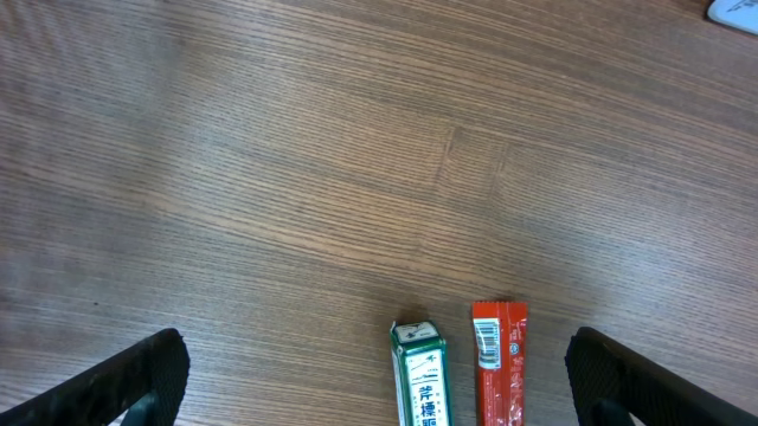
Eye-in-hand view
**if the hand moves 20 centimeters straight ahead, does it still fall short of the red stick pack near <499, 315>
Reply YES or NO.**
NO.

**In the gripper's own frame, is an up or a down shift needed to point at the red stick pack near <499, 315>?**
Down.

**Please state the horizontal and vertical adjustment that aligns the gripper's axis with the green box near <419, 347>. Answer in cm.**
Right 2.4 centimeters, down 9.5 centimeters.

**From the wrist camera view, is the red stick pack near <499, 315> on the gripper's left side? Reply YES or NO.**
NO.

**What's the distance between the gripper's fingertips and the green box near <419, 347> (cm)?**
Approx. 13.6 centimeters.

